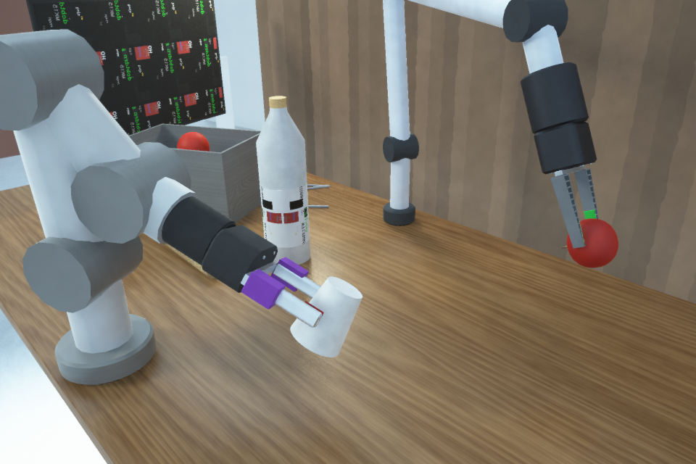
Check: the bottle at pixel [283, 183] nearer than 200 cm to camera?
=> Yes
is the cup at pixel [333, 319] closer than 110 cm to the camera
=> Yes
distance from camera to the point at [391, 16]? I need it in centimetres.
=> ~108.1 cm
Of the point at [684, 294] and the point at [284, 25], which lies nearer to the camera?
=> The point at [684, 294]
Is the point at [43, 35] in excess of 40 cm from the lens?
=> Yes
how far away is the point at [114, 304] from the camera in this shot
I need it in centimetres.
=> ~74.1 cm
